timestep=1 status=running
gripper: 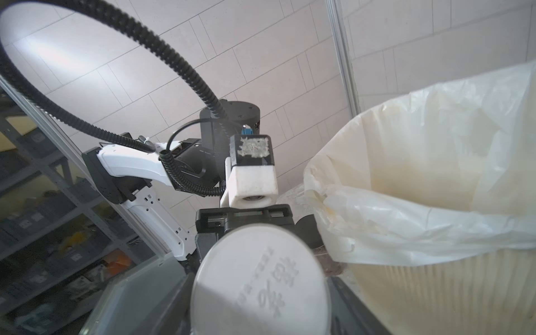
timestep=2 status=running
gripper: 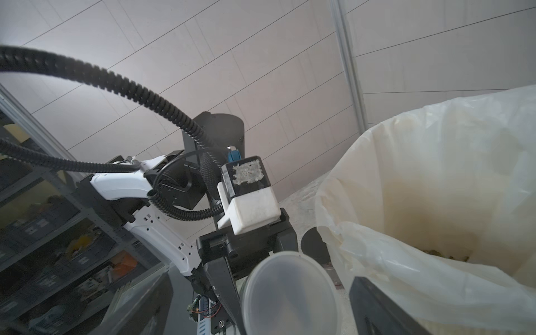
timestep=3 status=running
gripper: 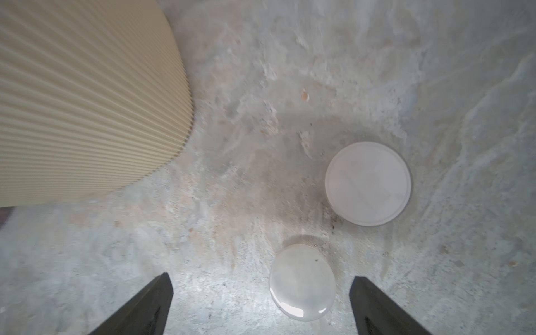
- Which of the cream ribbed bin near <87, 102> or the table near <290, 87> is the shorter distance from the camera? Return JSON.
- {"result": "cream ribbed bin"}
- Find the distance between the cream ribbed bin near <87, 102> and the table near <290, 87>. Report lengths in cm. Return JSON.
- {"result_cm": 16}
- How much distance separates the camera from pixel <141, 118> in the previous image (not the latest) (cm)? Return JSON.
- {"result_cm": 66}
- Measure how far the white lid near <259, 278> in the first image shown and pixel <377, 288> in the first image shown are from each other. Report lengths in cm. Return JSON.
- {"result_cm": 26}
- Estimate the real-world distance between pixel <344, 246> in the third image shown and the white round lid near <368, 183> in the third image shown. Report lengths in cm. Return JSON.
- {"result_cm": 5}
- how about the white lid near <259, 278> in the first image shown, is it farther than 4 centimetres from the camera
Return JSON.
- {"result": true}
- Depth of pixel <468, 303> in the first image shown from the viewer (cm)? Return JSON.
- {"result_cm": 16}
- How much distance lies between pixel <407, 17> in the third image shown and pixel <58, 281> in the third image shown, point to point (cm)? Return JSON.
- {"result_cm": 46}
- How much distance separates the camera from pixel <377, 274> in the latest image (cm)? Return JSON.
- {"result_cm": 16}
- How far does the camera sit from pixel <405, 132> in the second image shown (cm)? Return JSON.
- {"result_cm": 29}
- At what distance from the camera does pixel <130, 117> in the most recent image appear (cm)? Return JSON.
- {"result_cm": 13}
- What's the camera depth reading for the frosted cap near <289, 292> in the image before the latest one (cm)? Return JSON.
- {"result_cm": 11}
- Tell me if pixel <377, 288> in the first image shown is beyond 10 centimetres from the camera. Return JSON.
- {"result": true}
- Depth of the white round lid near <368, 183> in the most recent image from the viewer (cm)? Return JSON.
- {"result_cm": 16}
